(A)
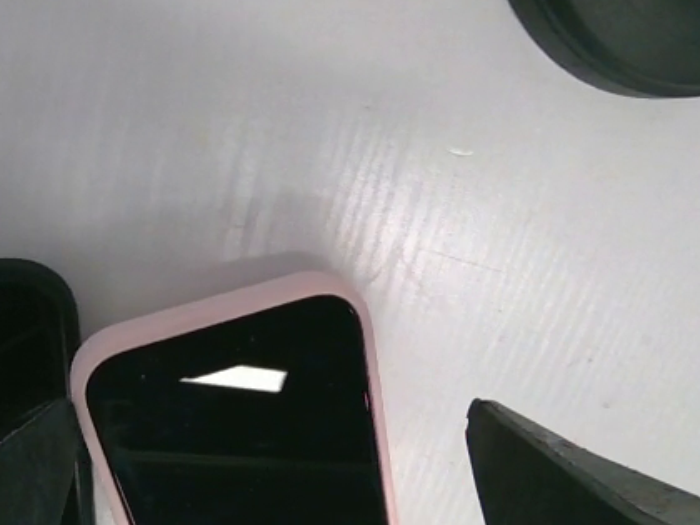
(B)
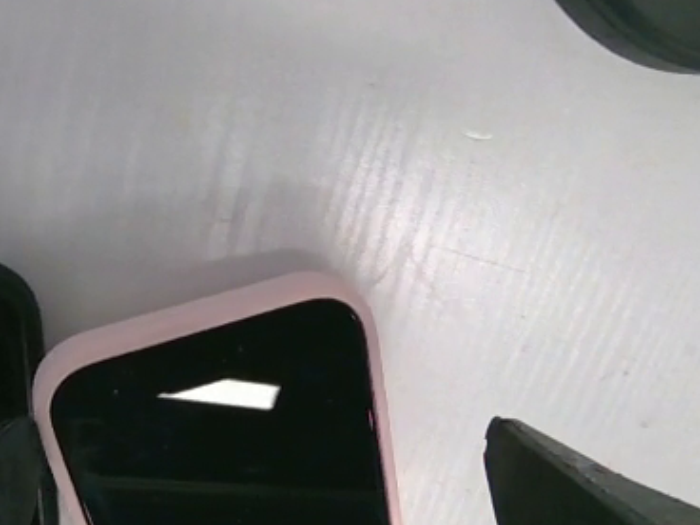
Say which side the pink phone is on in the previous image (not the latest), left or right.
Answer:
left
